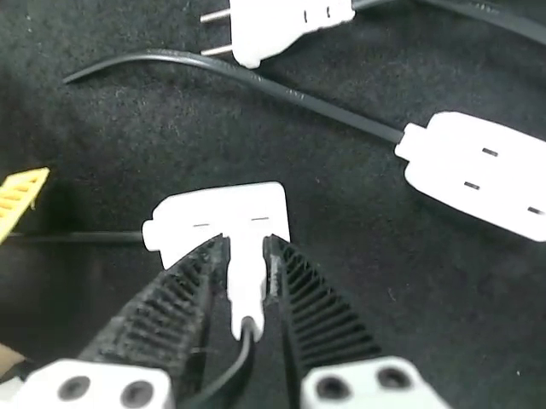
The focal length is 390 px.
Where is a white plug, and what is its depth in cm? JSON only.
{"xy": [480, 166], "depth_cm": 11.9}
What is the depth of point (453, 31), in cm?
12.6
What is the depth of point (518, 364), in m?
0.164
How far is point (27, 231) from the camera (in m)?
0.163
